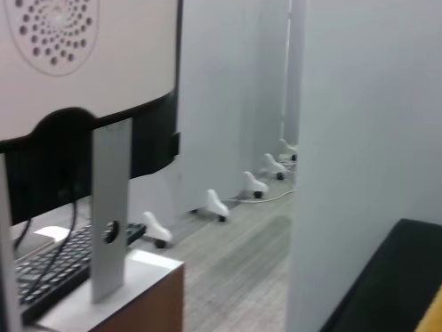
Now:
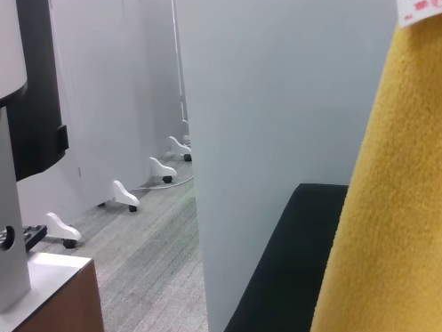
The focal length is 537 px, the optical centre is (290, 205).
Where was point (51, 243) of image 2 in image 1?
[143, 240]
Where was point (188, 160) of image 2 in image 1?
[281, 179]
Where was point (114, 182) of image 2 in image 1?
[208, 190]
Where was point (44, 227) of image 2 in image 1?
[144, 226]
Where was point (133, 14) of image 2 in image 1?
[251, 34]
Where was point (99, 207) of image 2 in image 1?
[191, 213]
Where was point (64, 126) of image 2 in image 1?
[178, 133]
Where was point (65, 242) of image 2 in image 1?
[156, 242]
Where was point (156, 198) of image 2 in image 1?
[244, 212]
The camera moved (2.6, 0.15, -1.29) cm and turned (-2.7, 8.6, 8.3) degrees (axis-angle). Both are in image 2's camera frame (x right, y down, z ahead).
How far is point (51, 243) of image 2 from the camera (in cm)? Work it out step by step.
Match in image 1: (143, 240)
Lens distortion: small
Corrected for the turn = (143, 240) rotated by (2.7, -8.6, -8.3) degrees = (58, 244)
Disparity in x = 58 - 51 = 7 px, too small to triangulate
Depth ≈ 206.7 cm
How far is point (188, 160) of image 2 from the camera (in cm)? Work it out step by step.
Match in image 1: (281, 179)
Lens distortion: small
Corrected for the turn = (281, 179) rotated by (2.7, -8.6, -8.3) degrees = (194, 161)
Disparity in x = 194 - 188 = 6 px, too small to triangulate
Depth ≈ 294.4 cm
